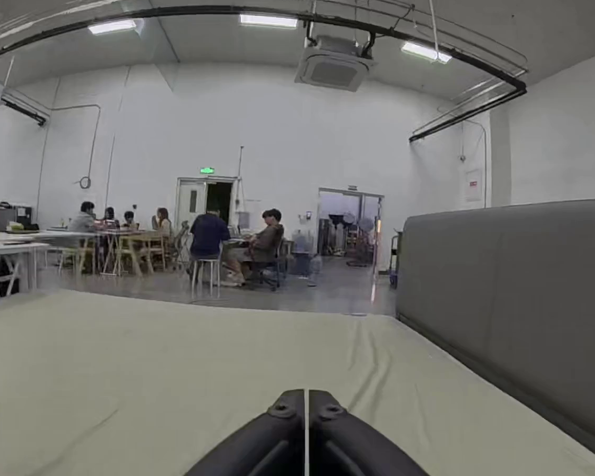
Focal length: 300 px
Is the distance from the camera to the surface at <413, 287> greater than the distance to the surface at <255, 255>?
No
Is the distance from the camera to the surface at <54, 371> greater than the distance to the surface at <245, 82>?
No
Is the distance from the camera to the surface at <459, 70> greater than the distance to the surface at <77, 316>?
Yes
